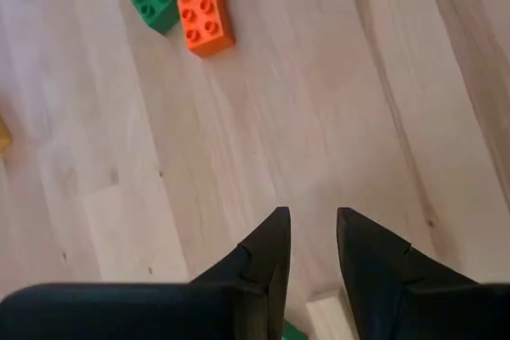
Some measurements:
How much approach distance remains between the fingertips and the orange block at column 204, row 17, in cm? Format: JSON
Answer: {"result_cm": 15.1}
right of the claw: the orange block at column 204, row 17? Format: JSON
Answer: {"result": false}
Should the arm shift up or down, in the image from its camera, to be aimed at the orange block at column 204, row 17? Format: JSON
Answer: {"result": "up"}
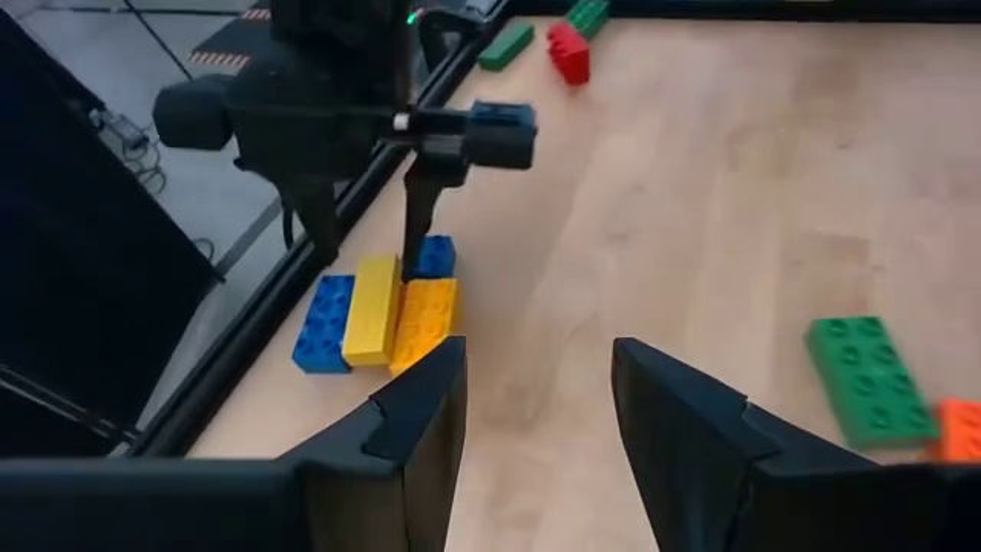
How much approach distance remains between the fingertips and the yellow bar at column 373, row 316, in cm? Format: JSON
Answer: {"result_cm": 16.2}
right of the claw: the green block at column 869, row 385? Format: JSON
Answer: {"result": true}
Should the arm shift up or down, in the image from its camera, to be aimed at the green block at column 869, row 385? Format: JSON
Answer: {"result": "down"}
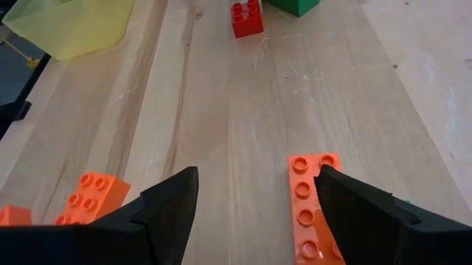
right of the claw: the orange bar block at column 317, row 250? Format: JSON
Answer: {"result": true}
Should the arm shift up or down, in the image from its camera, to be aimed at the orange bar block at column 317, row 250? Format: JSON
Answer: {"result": "down"}
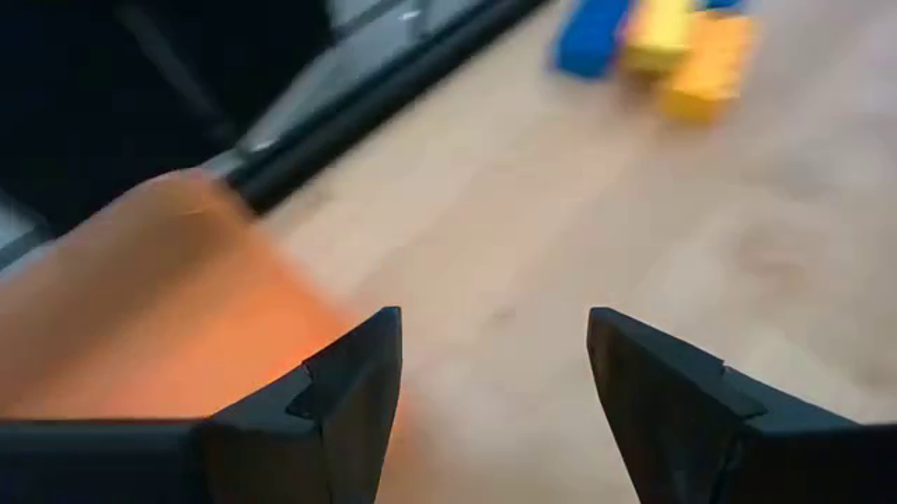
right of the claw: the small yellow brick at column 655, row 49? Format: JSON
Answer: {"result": true}
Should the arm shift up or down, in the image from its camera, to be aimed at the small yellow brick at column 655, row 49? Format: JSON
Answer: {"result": "up"}
